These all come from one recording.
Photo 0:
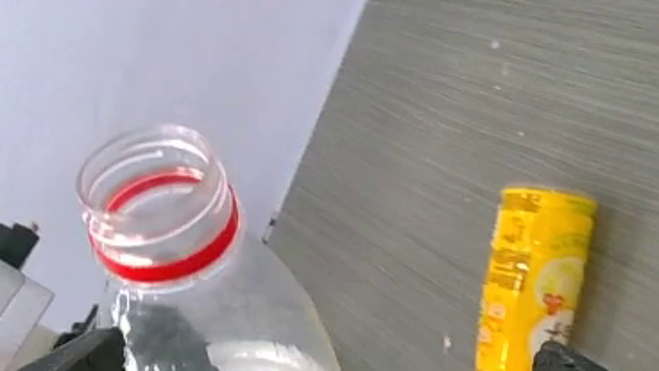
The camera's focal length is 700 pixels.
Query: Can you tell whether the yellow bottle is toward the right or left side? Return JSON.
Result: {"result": "right"}
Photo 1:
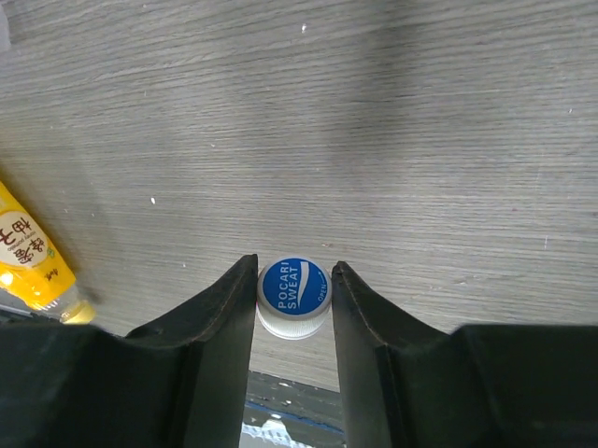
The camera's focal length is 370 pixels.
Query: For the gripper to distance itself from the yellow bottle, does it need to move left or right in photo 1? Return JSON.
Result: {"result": "right"}
